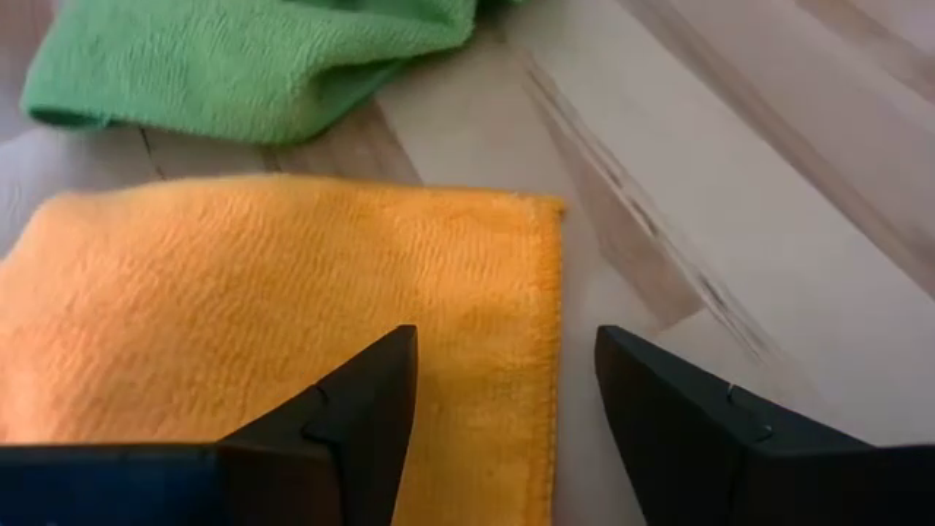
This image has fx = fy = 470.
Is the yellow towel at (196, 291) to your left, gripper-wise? yes
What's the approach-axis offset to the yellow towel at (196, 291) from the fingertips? Around 6 millimetres forward.
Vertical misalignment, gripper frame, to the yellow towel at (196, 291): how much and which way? 12 millimetres up.
